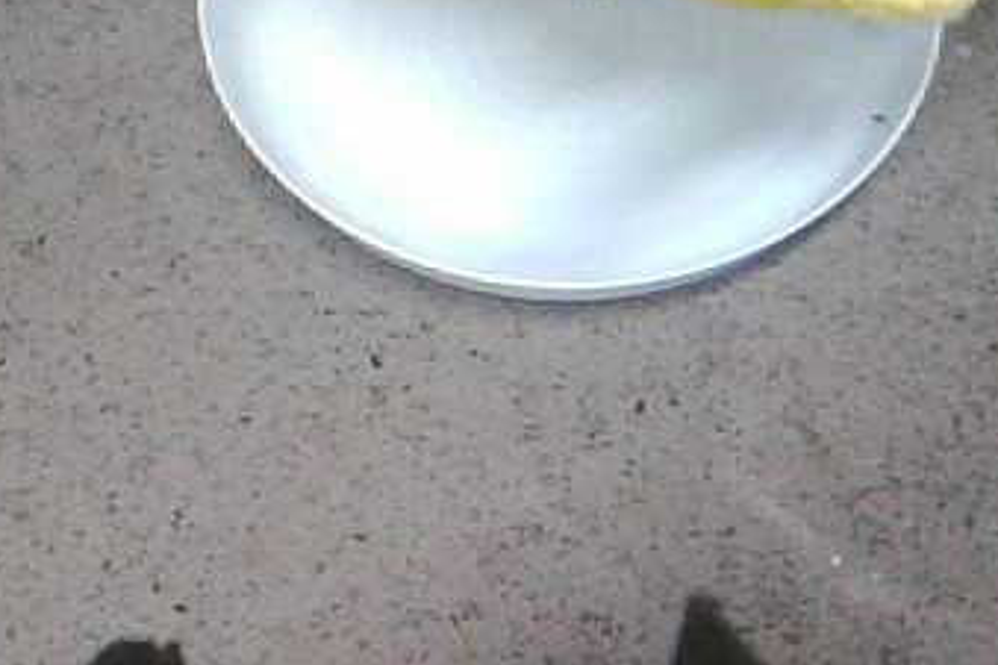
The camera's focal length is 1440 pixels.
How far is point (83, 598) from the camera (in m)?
0.312
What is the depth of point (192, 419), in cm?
33.0
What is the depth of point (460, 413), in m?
0.328
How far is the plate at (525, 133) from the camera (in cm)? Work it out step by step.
Real size ≈ 16.2 cm
Edges: (202, 13), (844, 198)
Apparent size = √((844 - 202)² + (198 - 13)²) = 668 px
Distance from the camera = focal length · real size / apparent size = 1440 · 16.2 / 668 = 34.9 cm
